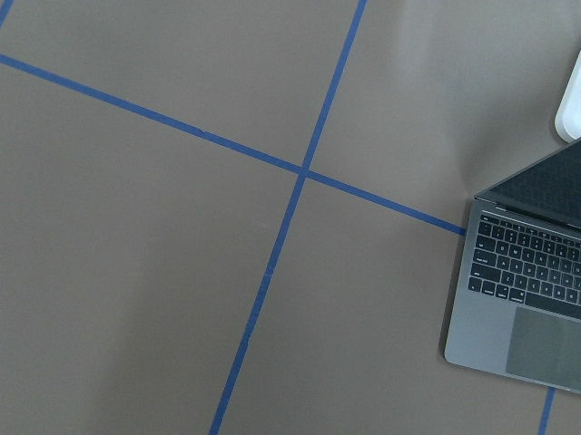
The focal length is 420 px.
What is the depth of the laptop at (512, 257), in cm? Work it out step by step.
Physical span: about 25.6 cm
Opposite edges: (512, 176), (512, 377)
Span in pixels = 377 - 176 = 201 px
Distance = focal length * physical span / span in pixels = 420 * 25.6 / 201 = 53.5 cm
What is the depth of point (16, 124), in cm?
48.5
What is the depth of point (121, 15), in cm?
51.9
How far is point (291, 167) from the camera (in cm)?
52.8
